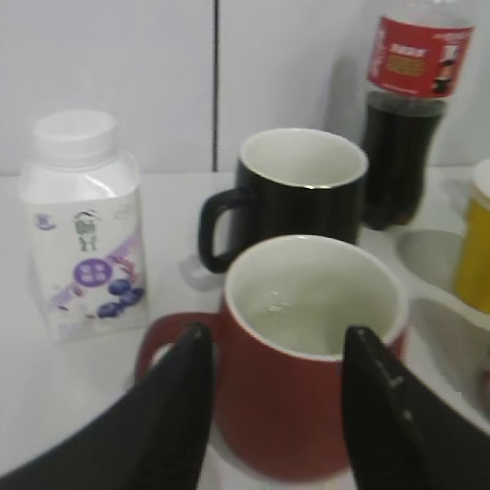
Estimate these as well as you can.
> Approach-axis distance from fingertips to the red cup at [305, 407], please.
4.9 centimetres.
> Give the horizontal offset in the image from the fingertips to the red cup at [305, 407].
It comes to 1.2 centimetres to the right.
> wrist camera: gripper needs up or down to point at the red cup at [305, 407]?
In the picture, down.
